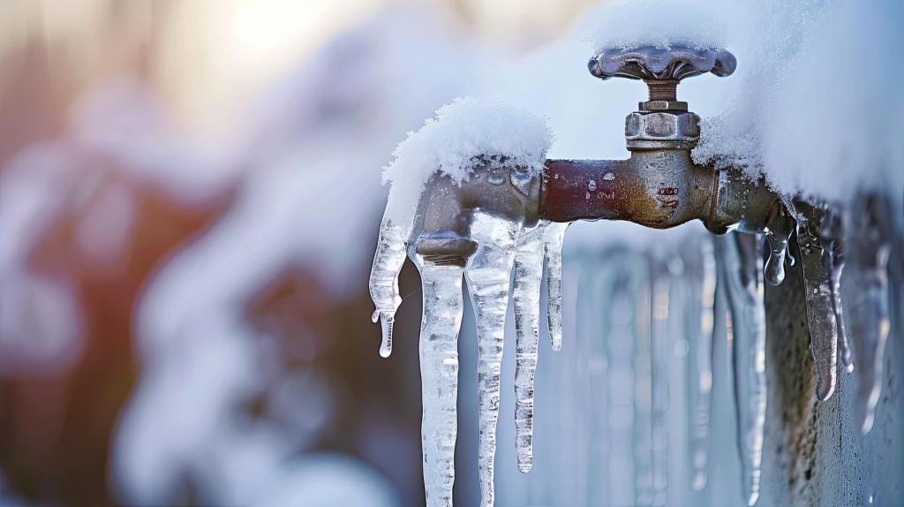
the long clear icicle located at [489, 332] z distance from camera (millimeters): 465
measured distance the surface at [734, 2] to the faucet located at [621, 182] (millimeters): 114
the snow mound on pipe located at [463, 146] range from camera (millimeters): 468
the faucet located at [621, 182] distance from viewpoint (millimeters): 477
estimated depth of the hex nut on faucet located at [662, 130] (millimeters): 469
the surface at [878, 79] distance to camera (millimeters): 438
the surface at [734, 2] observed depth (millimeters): 537
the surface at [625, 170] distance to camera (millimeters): 478
